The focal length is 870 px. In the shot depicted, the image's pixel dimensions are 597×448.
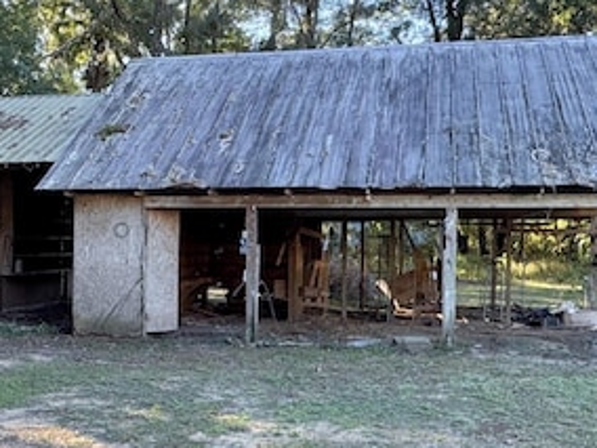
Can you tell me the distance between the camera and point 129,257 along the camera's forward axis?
497 inches

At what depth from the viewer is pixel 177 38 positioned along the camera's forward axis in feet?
99.6

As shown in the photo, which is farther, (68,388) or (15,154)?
(15,154)

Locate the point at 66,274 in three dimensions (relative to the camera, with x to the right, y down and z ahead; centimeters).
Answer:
(-473, 103, 1747)

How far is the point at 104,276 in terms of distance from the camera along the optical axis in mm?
12696

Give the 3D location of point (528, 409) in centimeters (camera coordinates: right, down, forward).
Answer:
(205, 166, 832)

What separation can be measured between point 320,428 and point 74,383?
3.00 meters

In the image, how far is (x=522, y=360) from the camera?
1146 centimetres

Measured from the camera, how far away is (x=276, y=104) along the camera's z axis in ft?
46.6

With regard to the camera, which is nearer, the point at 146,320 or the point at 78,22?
the point at 146,320

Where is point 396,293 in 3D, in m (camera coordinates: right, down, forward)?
(1.80, 1.29, 16.91)

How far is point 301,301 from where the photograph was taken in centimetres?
1601

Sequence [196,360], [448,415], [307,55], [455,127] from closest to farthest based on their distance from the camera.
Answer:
[448,415] → [196,360] → [455,127] → [307,55]

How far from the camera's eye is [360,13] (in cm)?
3166

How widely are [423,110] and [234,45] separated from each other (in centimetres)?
1901

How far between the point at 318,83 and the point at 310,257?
3.49 m

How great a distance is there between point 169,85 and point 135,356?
5.97 m

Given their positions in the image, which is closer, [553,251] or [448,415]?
[448,415]

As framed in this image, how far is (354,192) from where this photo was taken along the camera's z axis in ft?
39.4

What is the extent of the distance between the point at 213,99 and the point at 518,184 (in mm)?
5490

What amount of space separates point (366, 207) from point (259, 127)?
7.52 ft

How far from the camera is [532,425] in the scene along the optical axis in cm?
763

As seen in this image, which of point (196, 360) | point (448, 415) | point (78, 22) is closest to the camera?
point (448, 415)
